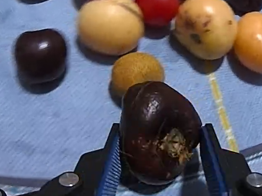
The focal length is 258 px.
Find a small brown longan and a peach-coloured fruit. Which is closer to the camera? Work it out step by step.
Small brown longan: pixel (137, 74), depth ≈ 13.1 cm
Peach-coloured fruit: pixel (260, 42), depth ≈ 15.6 cm
Comparison: 13.1 < 15.6
Closer: small brown longan
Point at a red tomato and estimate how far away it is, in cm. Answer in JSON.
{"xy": [157, 3], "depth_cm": 15.9}
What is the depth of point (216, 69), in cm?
17.1
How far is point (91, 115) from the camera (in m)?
0.137
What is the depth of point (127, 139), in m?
0.103
